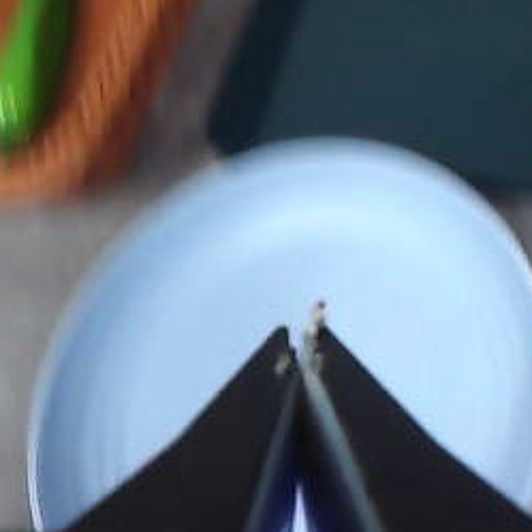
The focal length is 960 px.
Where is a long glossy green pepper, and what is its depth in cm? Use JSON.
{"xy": [24, 71], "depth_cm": 45.6}
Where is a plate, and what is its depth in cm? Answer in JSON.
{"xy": [362, 227], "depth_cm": 38.2}
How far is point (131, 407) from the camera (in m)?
0.388
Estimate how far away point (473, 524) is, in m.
0.082
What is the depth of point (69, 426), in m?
0.377
